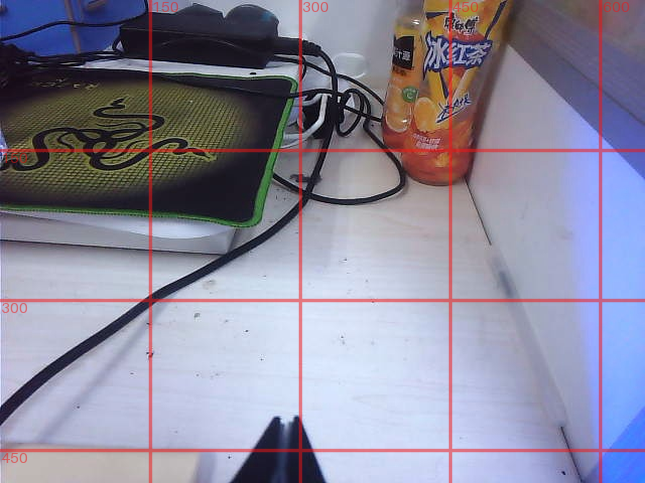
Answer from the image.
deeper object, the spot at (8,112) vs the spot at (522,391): The spot at (8,112)
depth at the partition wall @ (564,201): 26.2 cm
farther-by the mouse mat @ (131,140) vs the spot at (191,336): 6.1 cm
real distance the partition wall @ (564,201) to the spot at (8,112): 41.5 cm
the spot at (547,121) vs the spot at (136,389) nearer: The spot at (136,389)
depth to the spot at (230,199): 28.7 cm
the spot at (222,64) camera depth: 48.5 cm
